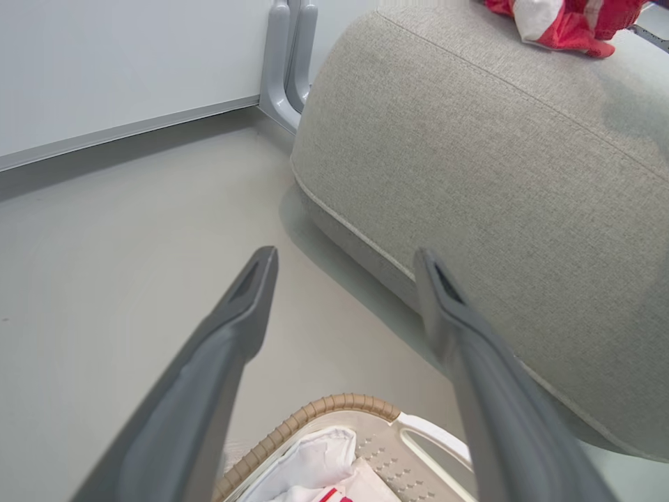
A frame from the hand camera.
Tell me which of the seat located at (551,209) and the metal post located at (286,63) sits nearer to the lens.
seat
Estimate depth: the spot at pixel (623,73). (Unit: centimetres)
29.5
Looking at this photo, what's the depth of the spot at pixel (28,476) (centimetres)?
27.5
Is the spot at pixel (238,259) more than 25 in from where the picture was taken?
No
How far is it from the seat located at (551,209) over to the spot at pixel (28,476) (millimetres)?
492
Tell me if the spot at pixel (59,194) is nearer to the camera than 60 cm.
Yes
